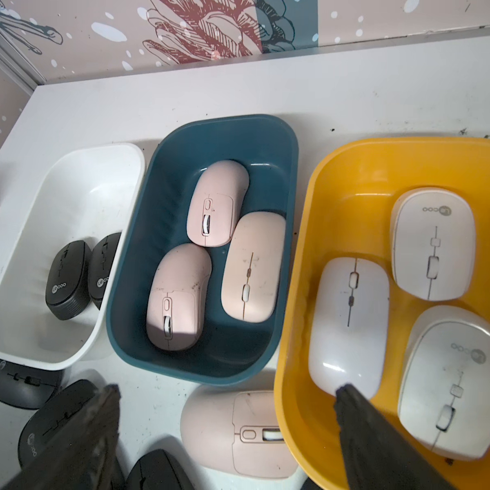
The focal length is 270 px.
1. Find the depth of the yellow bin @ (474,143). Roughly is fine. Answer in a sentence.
The depth is 0.21 m.
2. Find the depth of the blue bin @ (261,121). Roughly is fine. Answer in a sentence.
The depth is 0.29 m.
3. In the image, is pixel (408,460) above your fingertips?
No.
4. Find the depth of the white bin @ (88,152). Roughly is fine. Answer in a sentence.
The depth is 0.38 m.
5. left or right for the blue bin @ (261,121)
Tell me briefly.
Right, judging by the image.
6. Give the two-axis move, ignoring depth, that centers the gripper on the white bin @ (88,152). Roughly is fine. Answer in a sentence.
Adjust 0.19 m to the left and 0.02 m up.
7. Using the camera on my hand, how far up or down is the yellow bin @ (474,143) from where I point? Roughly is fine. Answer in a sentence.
The yellow bin @ (474,143) is 0.06 m up.
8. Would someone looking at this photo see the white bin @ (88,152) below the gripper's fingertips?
No.
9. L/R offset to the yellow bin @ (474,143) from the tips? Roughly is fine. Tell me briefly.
0.19 m to the right, more or less.
